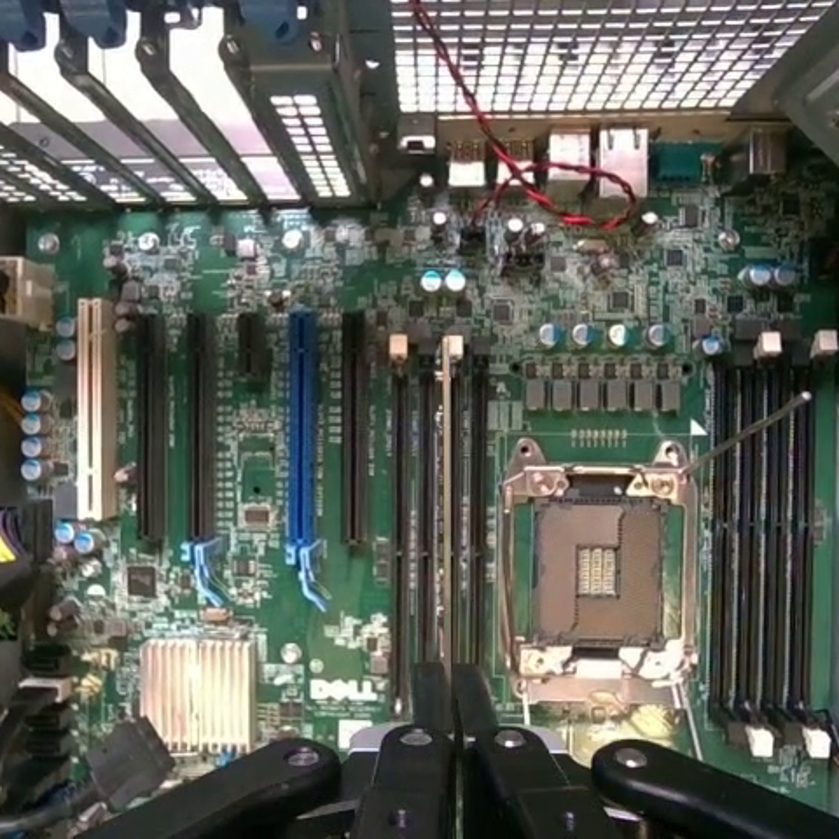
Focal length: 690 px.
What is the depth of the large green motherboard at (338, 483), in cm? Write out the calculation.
Physical size ≈ 31.7 cm
Opposite edges: (35, 483), (831, 483)
Size in the image = 831 - 35 = 796 px
Depth = focal length * physical size / size in the image = 690 * 31.7 / 796 = 27.5 cm
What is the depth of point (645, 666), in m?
0.27
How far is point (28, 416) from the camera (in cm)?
27.2
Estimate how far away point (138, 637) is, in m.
0.28
